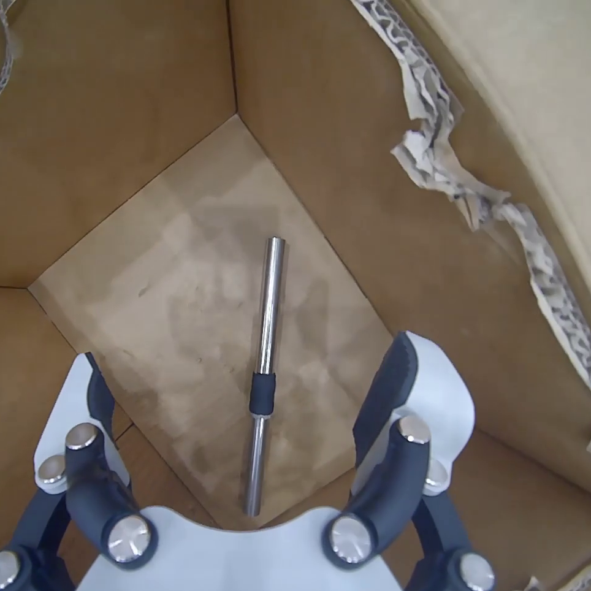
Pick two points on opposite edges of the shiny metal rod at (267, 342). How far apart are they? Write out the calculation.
Real size: about 23.4 cm
Edge pixels: (250, 516), (278, 237)
Size in the image = sqrt((278 - 250)^2 + (516 - 237)^2) = 280 px
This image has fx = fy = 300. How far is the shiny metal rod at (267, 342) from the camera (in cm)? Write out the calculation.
Depth = focal length * real size / size in the image = 300 * 23.4 / 280 = 25.1 cm
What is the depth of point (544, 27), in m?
0.075
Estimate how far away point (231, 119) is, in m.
0.236
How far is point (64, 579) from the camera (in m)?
0.069
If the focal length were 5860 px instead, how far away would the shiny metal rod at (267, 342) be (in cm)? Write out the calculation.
Depth = focal length * real size / size in the image = 5860 * 23.4 / 280 = 489.7 cm
